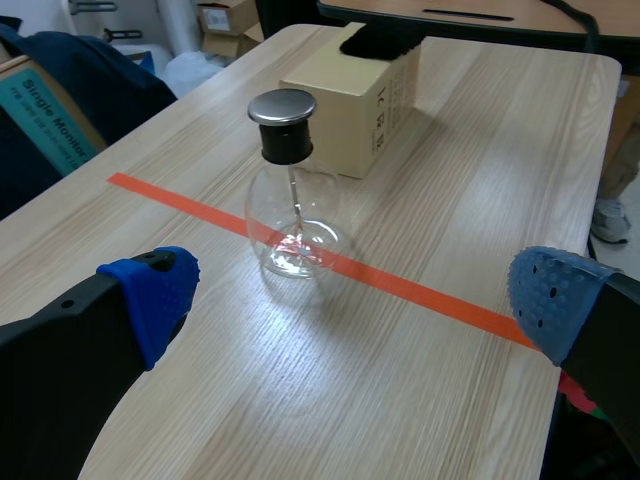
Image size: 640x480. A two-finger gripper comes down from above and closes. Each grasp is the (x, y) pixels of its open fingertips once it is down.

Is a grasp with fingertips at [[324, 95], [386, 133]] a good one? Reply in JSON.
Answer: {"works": false, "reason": "misses"}

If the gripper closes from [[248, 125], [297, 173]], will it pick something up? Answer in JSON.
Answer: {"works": true}

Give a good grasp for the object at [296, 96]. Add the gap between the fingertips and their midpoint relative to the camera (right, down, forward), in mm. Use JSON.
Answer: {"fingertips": [[252, 156], [327, 130]], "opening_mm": 61, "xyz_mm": [-25, -79, 294]}

